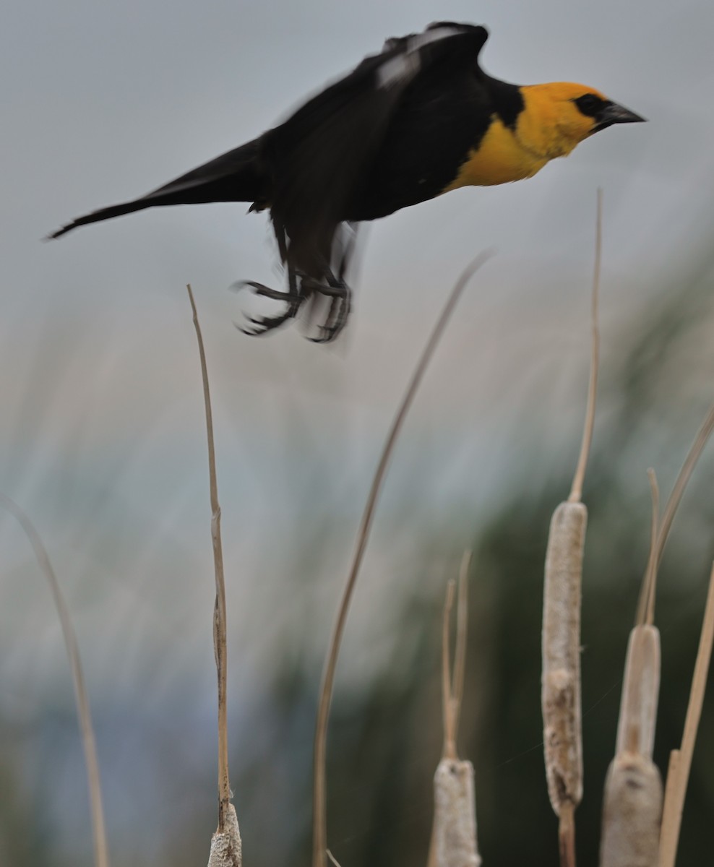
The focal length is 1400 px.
From where this photo was taken, how far away is the point at x=261, y=171? No need to be exact. Answer in a sentence. Answer: Along the camera's viewing axis, the point at x=261, y=171 is 24 inches out.
How far from the camera would you say the point at x=373, y=191 is? No need to be exact. Answer in a sentence. Answer: From where the picture was taken, the point at x=373, y=191 is about 25 inches away.
Give me the range from the camera to the bird near x=383, y=155. No need to be exact. Answer in a sentence. Answer: Looking through the camera, the bird near x=383, y=155 is about 25 inches away.
Tell me the distance from the camera to the dry reed stem near x=220, y=606. No need to be exact. Answer in a sentence. Answer: The distance between the lens and the dry reed stem near x=220, y=606 is 21 inches.
Estimate, in the real 3D scene, the distance from the bird near x=383, y=155 to the brown dried plant stem near x=593, y=360. No need to be exact. Answer in a sentence. Answer: The Euclidean distance from the bird near x=383, y=155 to the brown dried plant stem near x=593, y=360 measures 5 inches.
Is the gap between the camera and the cattail near x=562, y=655 smaller than 9 inches? Write 1 for yes and 0 for no. Answer: 0
